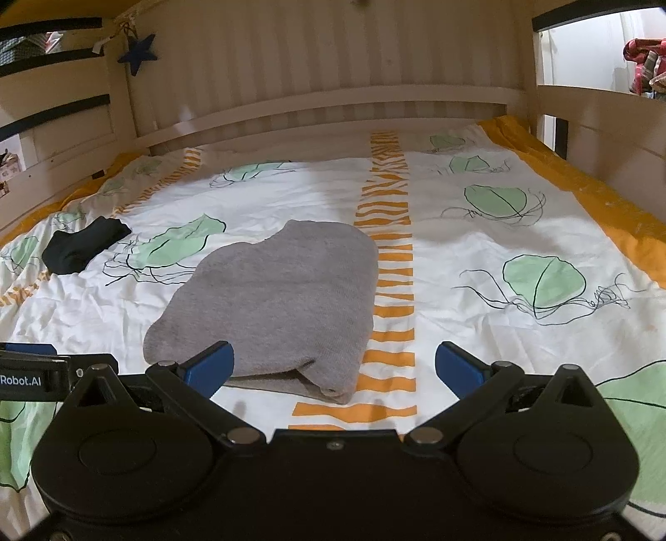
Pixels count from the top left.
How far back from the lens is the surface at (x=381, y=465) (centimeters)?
Looks like 5.0 cm.
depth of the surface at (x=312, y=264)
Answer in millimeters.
Depth: 316 mm.
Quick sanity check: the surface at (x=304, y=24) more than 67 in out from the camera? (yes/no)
No.
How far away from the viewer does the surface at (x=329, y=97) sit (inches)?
It's 42.8 in away.
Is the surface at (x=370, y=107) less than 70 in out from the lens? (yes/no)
Yes.
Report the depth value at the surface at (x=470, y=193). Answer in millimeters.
Roughly 563 mm.
